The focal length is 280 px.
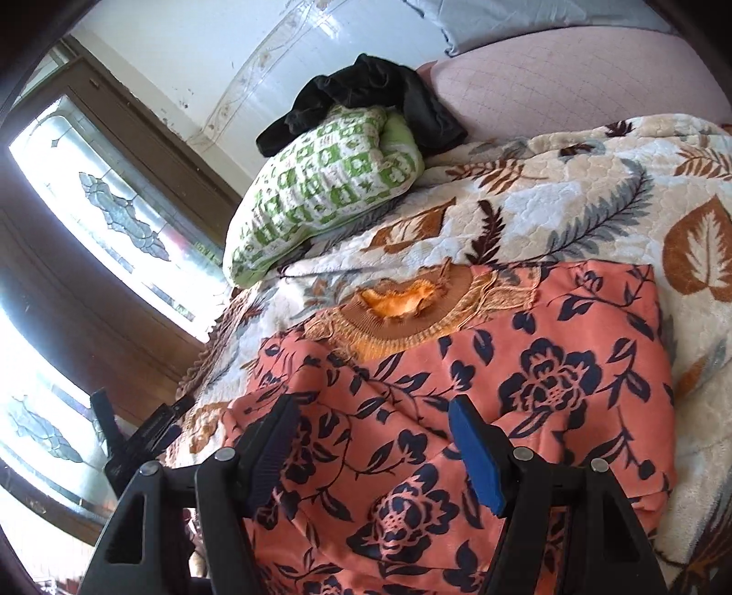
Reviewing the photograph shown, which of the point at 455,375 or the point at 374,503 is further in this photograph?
the point at 455,375

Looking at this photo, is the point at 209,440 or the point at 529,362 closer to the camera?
the point at 529,362

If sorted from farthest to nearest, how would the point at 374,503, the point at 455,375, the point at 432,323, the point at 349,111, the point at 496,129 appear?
the point at 349,111
the point at 496,129
the point at 432,323
the point at 455,375
the point at 374,503

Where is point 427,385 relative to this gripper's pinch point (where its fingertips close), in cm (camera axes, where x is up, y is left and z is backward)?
(-1.6, -4.5, -9.7)

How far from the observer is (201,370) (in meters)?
0.582

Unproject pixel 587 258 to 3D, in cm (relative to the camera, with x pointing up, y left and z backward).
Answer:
(6.0, -20.5, -20.4)

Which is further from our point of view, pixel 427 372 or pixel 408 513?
pixel 427 372

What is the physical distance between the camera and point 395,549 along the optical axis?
124mm

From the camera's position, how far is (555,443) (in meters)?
0.110

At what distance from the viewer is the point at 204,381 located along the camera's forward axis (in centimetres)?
53.5

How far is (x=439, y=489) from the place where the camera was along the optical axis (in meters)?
0.137

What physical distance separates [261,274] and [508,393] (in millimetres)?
595

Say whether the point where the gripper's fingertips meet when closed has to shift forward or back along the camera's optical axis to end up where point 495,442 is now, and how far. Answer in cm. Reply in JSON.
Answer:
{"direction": "back", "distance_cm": 4.8}

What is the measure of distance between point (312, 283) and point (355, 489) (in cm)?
37.4

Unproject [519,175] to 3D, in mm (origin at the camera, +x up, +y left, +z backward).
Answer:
(209, -211, -320)

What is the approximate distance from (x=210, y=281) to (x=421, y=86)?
988mm

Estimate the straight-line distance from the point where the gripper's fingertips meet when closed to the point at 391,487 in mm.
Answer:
94

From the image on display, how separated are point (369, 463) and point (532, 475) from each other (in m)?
0.154

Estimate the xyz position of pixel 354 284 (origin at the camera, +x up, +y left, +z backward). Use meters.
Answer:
(0.055, 0.025, -0.404)

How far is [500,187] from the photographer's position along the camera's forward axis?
335 mm

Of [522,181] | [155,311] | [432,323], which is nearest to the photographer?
[432,323]

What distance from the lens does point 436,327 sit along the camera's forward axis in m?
0.262

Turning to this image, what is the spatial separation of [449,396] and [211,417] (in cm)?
42.3

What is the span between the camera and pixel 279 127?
0.475 metres

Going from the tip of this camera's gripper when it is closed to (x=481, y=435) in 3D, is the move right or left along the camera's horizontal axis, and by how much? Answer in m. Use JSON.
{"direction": "right", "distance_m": 0.037}

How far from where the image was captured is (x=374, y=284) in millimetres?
369

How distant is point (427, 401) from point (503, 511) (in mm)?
155
